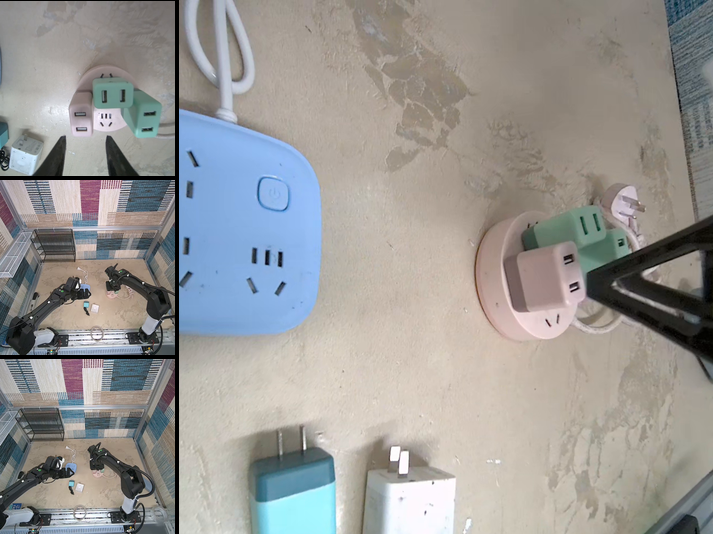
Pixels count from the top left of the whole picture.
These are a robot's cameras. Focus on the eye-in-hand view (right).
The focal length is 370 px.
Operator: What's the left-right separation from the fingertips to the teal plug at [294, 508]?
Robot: 59 mm to the left
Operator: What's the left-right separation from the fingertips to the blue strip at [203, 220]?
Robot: 90 mm to the left
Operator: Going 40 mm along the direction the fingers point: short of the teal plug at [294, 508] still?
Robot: Yes
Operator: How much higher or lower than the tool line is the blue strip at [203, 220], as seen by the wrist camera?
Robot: 51 mm up
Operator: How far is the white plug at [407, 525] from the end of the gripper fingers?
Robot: About 138 mm
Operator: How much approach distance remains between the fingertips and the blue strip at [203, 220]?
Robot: About 101 mm
